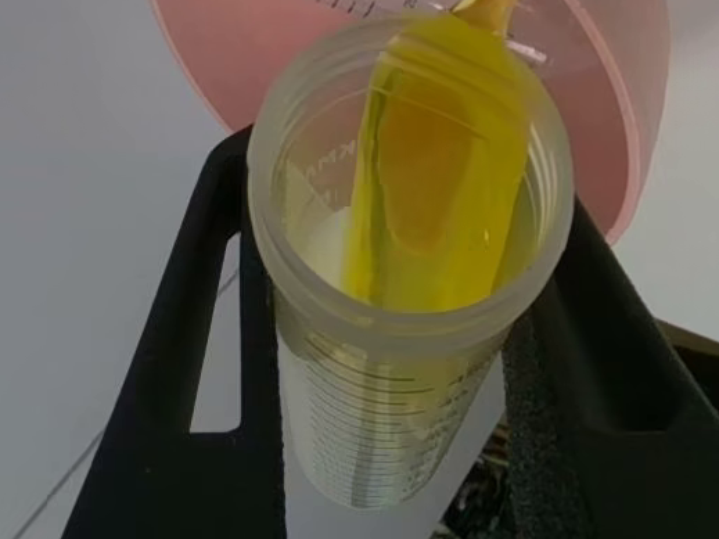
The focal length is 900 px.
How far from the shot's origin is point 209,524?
0.240 feet

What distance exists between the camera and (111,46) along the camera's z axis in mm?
332

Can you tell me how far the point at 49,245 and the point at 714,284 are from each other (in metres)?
0.25

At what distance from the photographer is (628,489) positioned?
75 millimetres

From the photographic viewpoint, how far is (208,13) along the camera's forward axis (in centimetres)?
27.0

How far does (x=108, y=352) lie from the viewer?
1.283ft

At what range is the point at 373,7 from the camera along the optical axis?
238 millimetres

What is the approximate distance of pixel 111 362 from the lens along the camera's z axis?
0.40m

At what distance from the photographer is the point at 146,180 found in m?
0.37

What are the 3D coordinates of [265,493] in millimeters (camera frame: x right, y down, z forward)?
(-8, 18, 76)

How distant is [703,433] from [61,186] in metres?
0.30

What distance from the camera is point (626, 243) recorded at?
0.35m

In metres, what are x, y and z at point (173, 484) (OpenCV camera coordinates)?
(-0.016, 0.018, 0.076)

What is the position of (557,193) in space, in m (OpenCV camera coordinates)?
(0.020, -0.008, 0.094)
